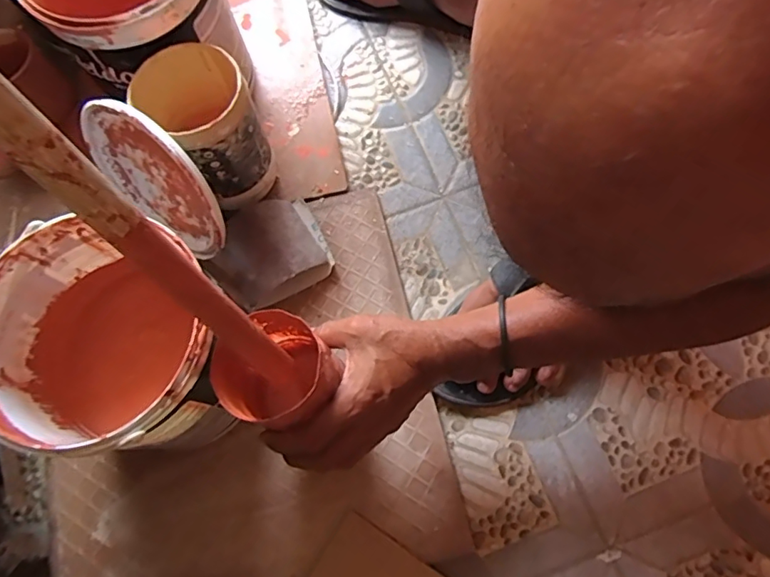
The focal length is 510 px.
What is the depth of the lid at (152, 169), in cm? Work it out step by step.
Opposite edges: (83, 105), (224, 246)
Physical size ≈ 20.3 cm
Size in the image = √((224 − 83)² + (246 − 105)²) = 199 px
Depth = focal length × physical size ÷ size in the image = 510 × 20.3 ÷ 199 = 52.0 cm
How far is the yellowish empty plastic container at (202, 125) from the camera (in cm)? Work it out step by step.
Opposite edges: (153, 55), (273, 187)
Physical size ≈ 19.0 cm
Size in the image = √((273 − 153)² + (187 − 55)²) = 178 px
Depth = focal length × physical size ÷ size in the image = 510 × 19.0 ÷ 178 = 54.4 cm
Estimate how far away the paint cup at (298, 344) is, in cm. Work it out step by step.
Opposite edges: (249, 314), (329, 400)
Physical size ≈ 9.4 cm
Size in the image = √((329 − 249)² + (400 − 314)²) = 117 px
Depth = focal length × physical size ÷ size in the image = 510 × 9.4 ÷ 117 = 41.0 cm
